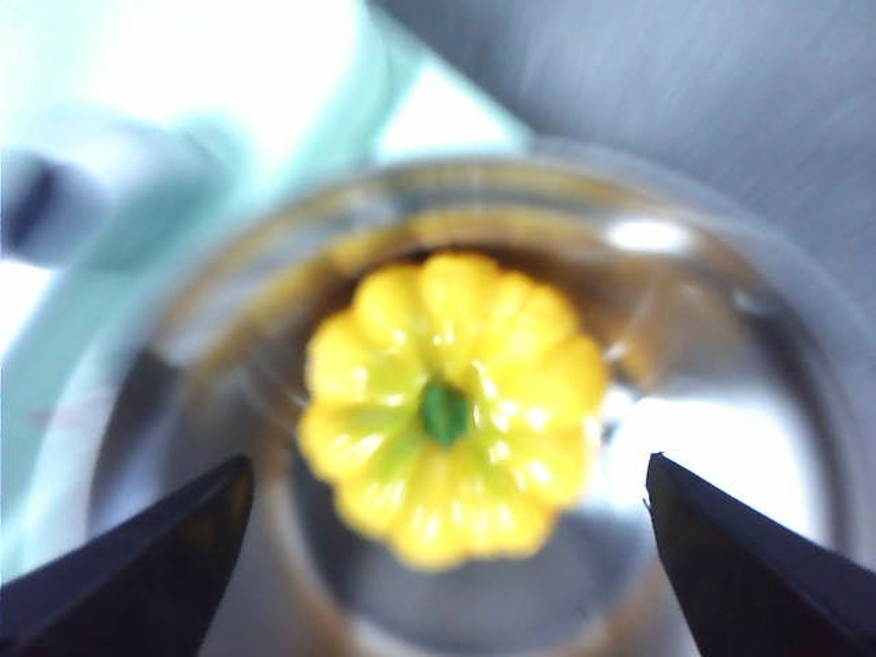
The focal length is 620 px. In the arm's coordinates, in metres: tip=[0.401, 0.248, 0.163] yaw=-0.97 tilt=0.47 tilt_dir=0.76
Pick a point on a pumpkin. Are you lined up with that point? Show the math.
Pumpkin: at (451, 403)
Spot straight below the gripper: (458, 462)
Gap right in the picture ~ -0.002 m
Gap up in the picture ~ 0.013 m
Picture right, in the arm's axes = (cos(yaw), sin(yaw)) = (cos(-0.97), sin(-0.97)) = (0.565, -0.825)
Picture up, in the arm's axes = (-sin(yaw), cos(yaw)) = (0.825, 0.565)
Move = gap right * picture right + gap up * picture up = -0.002 * (0.565, -0.825) + 0.013 * (0.825, 0.565) = (0.010, 0.009) m
Goal = tip + move = (0.401, 0.248) + (0.010, 0.009) = (0.411, 0.257) m
Length of the move = sqrt(0.010**2 + 0.009**2) = 0.013 m
Lined up (within 0.02 m)? 0.013 < 0.02, so yes
